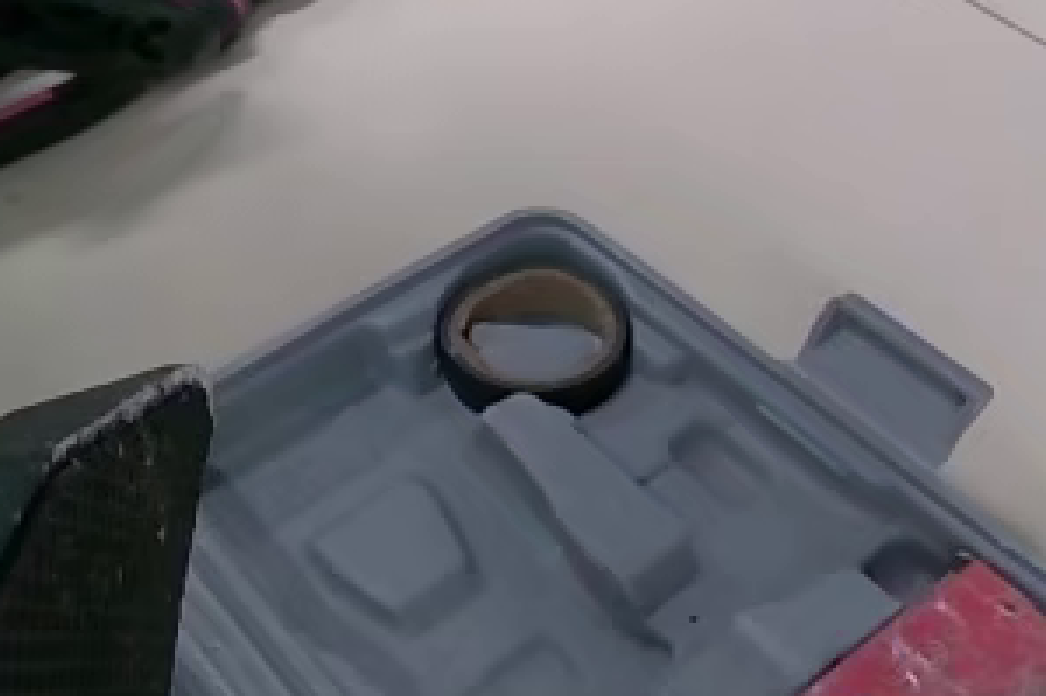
Is the tape roll's width under 18 millimeters?
A) Yes B) No
B)
Estimate the camera's range to the tape roll.
A) 201 millimeters B) 539 millimeters C) 329 millimeters
C)
